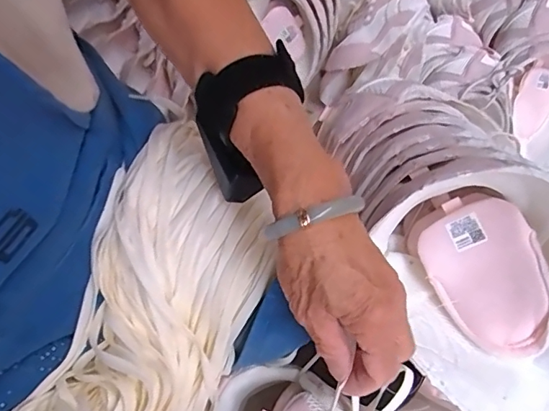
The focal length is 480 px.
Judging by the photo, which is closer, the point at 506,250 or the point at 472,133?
the point at 506,250

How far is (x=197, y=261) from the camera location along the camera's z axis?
1.155 feet

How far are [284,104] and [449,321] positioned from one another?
212mm

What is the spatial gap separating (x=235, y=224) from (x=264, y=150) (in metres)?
0.10

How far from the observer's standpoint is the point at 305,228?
0.26 metres

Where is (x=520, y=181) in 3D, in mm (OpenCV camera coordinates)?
(177, -17, 333)

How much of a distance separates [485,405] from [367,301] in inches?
5.54

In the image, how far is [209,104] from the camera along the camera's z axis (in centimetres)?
30.6

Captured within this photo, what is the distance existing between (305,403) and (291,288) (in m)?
0.11

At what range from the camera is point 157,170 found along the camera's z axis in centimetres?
37.2

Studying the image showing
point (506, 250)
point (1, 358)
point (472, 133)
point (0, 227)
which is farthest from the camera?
point (472, 133)

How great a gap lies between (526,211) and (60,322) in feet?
1.14

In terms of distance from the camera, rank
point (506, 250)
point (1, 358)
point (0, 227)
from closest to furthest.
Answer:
1. point (0, 227)
2. point (1, 358)
3. point (506, 250)

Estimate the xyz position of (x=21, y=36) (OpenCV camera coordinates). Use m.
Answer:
(-0.134, -0.089, 0.284)

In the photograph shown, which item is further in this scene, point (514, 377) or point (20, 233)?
point (514, 377)

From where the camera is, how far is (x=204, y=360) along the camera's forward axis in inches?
13.96

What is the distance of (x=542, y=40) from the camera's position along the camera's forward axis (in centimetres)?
70.0

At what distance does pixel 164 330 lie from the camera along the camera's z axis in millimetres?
345

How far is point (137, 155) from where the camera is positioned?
381 mm

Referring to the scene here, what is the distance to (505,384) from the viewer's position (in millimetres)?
323

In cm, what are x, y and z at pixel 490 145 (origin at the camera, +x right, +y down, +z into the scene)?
(16.8, -4.6, 36.5)

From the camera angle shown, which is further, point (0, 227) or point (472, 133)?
point (472, 133)

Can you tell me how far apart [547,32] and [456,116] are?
395 mm
